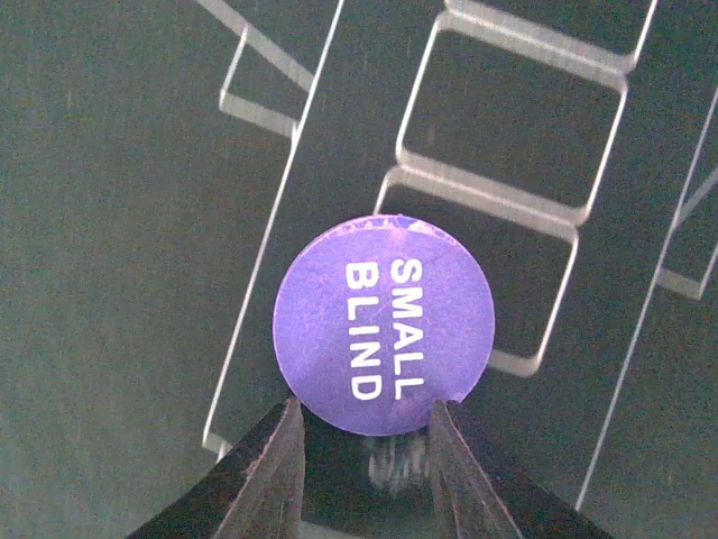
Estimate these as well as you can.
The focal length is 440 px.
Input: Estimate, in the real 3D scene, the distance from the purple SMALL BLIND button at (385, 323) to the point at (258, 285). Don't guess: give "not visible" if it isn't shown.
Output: 2.8cm
